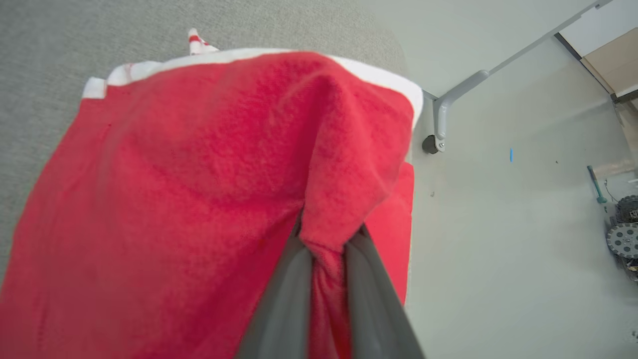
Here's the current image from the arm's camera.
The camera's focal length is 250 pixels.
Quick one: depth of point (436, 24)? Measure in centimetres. 62.9 centimetres.
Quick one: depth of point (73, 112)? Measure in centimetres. 13.7 centimetres.
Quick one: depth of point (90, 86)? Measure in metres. 0.128 metres.
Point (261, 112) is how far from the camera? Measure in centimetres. 9.8 centimetres.
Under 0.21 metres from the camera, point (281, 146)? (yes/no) Yes.
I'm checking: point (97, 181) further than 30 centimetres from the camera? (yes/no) No.
